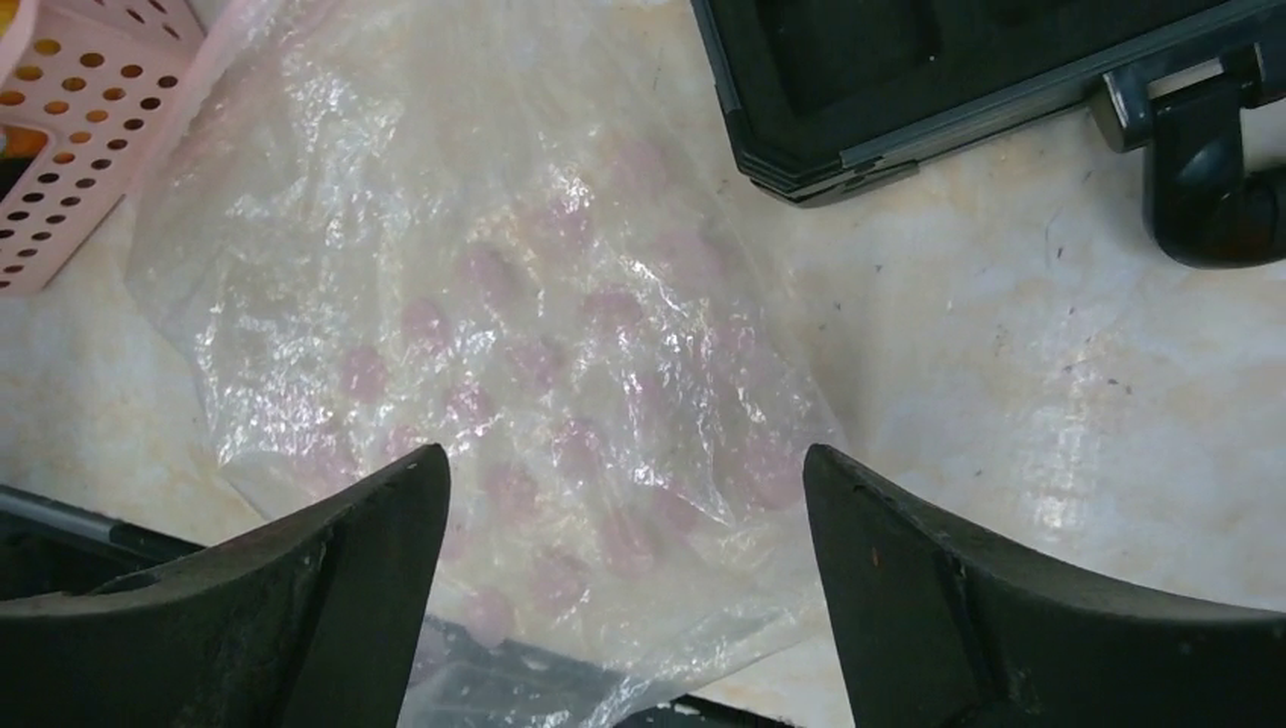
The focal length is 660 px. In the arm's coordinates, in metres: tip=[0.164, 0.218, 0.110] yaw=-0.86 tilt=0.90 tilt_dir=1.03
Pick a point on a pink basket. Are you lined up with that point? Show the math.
Pink basket: at (96, 53)
Spot straight below the gripper: (729, 417)
Offset right in the picture ≈ -0.245 m
Offset up in the picture ≈ 0.142 m
Picture right, in the arm's axes = (cos(yaw), sin(yaw)) = (cos(-0.86), sin(-0.86)) = (0.652, -0.758)
Picture up, in the arm's axes = (-sin(yaw), cos(yaw)) = (0.758, 0.652)
Move = offset right × picture right + offset up × picture up = -0.245 × (0.652, -0.758) + 0.142 × (0.758, 0.652) = (-0.052, 0.278) m
Goal = tip + move = (0.164, 0.218) + (-0.052, 0.278) = (0.112, 0.496) m
Length of the move = √((-0.052)² + 0.278²) = 0.283 m
Lined up (within 0.02 m)? 0.283 ≥ 0.02, so no
